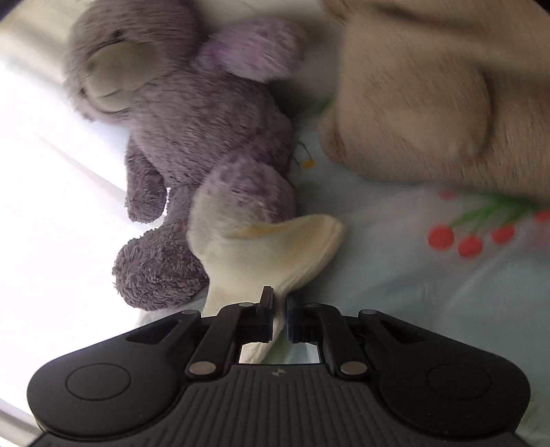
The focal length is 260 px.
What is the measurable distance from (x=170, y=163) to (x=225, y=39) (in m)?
0.139

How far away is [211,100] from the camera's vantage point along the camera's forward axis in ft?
0.685

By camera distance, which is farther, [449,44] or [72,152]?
[72,152]

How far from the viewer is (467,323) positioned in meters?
0.082

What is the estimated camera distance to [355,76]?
12.7 cm

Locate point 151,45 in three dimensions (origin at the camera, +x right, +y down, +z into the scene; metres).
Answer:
(-0.118, -0.174, 0.169)

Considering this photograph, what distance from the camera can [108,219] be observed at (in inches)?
15.82

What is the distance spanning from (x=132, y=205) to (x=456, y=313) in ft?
1.142

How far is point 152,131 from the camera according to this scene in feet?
0.725

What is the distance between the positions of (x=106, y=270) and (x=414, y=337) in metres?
0.506

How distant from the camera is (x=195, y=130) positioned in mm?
219

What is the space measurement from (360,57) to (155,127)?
7.79 inches

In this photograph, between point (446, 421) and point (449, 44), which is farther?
point (449, 44)

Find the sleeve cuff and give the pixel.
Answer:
(275, 250)

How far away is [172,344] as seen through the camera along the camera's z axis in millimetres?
64

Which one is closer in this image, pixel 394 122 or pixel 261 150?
pixel 394 122

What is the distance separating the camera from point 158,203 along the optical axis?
306 mm

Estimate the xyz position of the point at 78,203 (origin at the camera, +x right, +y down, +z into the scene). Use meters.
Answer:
(-0.363, -0.052, 0.359)

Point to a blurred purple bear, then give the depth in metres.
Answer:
(193, 137), 0.223 metres
